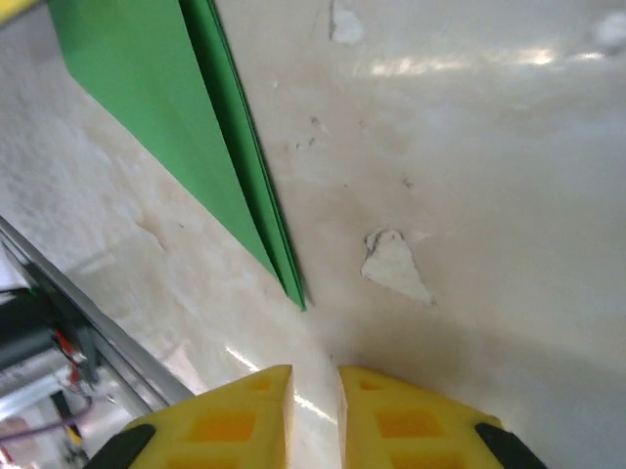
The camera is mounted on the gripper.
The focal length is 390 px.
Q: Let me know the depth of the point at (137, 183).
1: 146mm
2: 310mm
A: 1
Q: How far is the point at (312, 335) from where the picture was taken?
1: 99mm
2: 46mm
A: 1
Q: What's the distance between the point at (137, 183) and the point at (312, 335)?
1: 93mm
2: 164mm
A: 1
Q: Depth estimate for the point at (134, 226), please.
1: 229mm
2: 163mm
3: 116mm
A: 2
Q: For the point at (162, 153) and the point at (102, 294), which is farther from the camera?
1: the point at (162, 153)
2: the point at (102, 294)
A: 2
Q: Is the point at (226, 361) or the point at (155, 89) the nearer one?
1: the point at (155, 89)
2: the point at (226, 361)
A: 1
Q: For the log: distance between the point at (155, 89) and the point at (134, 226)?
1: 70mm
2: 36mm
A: 1
